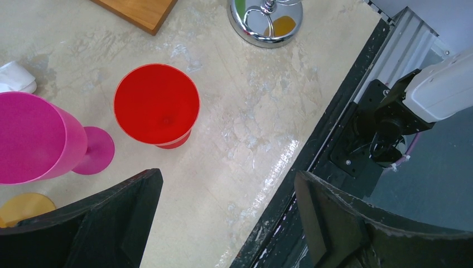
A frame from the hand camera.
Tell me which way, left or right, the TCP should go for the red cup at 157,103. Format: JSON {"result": "left"}
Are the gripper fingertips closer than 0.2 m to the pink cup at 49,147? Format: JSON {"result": false}
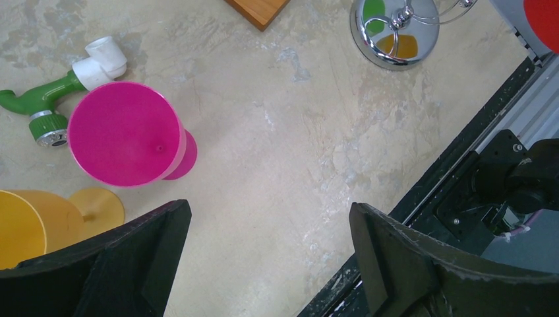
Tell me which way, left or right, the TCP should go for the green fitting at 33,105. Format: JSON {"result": "left"}
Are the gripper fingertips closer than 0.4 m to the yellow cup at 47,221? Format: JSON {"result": true}
